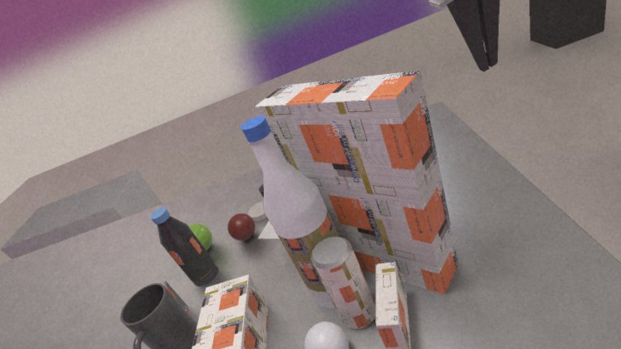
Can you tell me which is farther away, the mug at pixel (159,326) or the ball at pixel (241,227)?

The ball

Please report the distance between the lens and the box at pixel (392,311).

0.413 meters

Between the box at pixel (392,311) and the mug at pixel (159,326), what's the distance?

0.330 meters

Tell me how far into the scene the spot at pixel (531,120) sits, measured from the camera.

2.174 meters

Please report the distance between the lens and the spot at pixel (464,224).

0.577 meters

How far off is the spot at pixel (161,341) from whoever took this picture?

0.515 meters

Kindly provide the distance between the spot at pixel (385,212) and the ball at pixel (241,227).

0.356 meters

